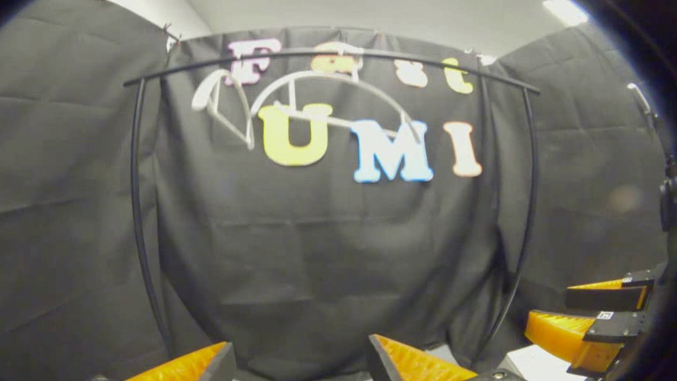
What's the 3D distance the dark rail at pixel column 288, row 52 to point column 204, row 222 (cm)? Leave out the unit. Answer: 80.4
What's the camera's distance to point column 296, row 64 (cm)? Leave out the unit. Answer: 108.2
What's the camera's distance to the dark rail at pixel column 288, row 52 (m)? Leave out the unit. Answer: 0.391
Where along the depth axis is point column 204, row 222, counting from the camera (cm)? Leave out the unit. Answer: 90.5
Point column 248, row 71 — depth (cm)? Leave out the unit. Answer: 105.7
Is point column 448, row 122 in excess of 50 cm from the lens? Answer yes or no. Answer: Yes
